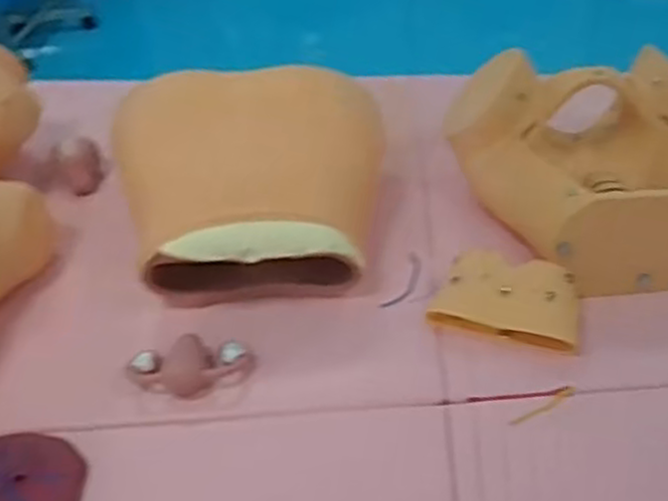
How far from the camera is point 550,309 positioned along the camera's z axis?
89.0 cm

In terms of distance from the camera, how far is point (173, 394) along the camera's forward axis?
35.57 inches

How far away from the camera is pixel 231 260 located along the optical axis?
0.938 meters

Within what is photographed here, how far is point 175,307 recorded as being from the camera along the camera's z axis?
0.991m

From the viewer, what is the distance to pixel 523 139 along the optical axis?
1091mm

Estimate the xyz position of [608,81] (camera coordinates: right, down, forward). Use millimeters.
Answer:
(391, -242, 1037)

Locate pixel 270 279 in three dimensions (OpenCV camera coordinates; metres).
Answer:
(-0.068, 0.038, 0.987)

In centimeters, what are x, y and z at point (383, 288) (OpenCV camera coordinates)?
(7.0, 5.0, 98.9)

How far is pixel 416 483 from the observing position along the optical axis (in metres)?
0.805

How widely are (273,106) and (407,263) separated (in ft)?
0.855

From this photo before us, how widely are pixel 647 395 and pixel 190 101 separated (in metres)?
0.669

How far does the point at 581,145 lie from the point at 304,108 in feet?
1.569

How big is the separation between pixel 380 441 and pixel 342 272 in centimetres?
23.0

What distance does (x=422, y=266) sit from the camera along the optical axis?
3.393 feet

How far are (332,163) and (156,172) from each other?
217 mm

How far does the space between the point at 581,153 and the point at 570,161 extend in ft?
0.097

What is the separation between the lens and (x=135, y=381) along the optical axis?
0.914 metres

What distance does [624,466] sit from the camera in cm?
76.9
